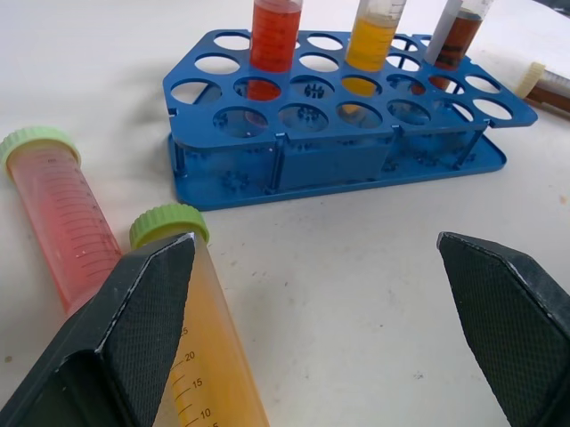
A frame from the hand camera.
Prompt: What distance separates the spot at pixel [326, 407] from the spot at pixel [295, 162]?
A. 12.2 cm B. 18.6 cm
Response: A

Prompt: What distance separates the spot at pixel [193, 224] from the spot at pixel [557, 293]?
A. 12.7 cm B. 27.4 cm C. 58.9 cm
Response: A

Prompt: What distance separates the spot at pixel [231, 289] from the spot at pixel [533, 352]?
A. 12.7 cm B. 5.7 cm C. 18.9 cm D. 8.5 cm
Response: A

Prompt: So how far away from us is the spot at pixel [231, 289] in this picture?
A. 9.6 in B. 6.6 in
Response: B

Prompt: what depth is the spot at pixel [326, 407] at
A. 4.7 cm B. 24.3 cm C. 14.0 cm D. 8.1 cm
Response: C

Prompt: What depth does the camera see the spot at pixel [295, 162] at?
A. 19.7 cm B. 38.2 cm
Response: A

